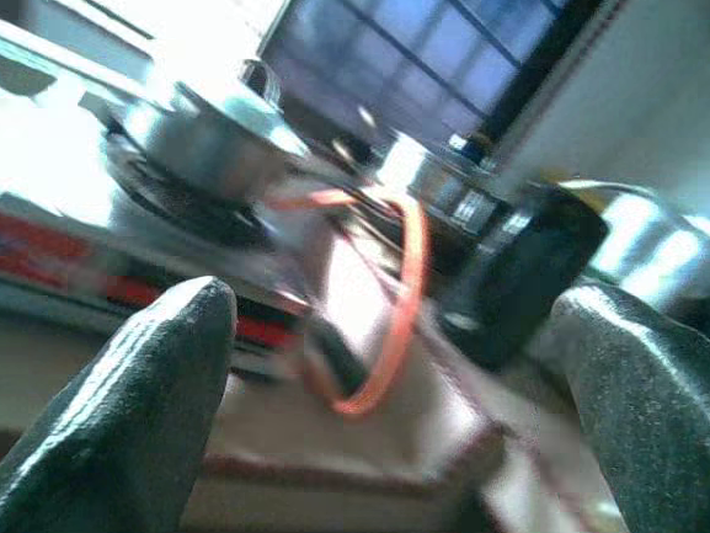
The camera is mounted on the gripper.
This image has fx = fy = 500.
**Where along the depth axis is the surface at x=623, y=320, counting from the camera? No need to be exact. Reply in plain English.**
The camera is 8cm from the surface at x=623, y=320.

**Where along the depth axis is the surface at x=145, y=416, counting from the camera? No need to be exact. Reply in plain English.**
The camera is 6cm from the surface at x=145, y=416.

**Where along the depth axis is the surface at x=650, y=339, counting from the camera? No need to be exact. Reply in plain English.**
The camera is 8cm from the surface at x=650, y=339.

